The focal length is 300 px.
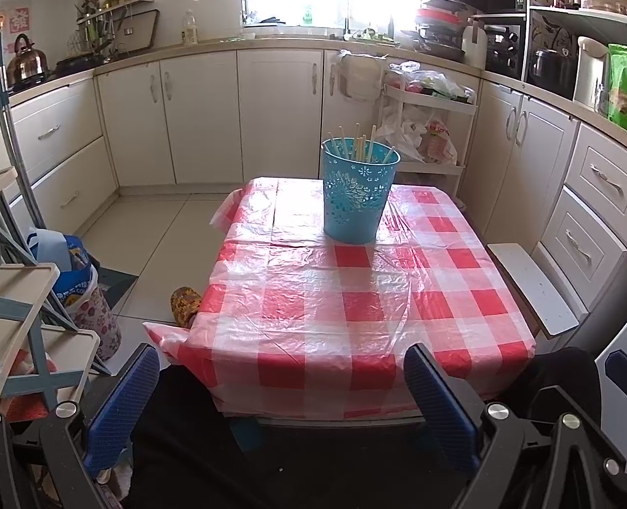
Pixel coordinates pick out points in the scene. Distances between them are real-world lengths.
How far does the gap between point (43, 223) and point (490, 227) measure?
5.413 feet

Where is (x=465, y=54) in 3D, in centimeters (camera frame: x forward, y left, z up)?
(112.9, -78.4, 98.1)

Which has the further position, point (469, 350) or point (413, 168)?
point (413, 168)

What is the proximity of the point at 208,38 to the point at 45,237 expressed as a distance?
1.498m

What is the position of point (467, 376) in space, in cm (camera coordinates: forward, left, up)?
(35.2, -21.4, -16.2)

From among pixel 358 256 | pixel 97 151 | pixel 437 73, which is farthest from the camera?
pixel 97 151

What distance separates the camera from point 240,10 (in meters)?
1.309

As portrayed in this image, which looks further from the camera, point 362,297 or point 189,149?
point 189,149

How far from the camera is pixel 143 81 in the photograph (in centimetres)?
109.5

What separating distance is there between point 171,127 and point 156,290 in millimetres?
812

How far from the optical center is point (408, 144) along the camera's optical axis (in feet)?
3.616

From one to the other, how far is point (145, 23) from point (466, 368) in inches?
83.46

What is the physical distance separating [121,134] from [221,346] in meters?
1.457

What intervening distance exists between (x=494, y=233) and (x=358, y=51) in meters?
0.954

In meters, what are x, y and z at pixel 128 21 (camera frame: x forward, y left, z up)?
(1.161, 1.051, 1.427)

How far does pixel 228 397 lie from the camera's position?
13.90 inches

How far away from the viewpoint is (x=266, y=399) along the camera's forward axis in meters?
0.358

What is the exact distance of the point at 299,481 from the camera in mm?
545

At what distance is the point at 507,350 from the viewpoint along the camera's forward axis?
35.7 cm

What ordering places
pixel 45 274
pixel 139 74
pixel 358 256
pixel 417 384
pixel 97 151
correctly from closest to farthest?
pixel 417 384 < pixel 45 274 < pixel 358 256 < pixel 139 74 < pixel 97 151

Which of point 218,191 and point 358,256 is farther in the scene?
point 218,191

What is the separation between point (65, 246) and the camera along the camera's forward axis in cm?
58.3

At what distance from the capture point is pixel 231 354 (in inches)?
13.23
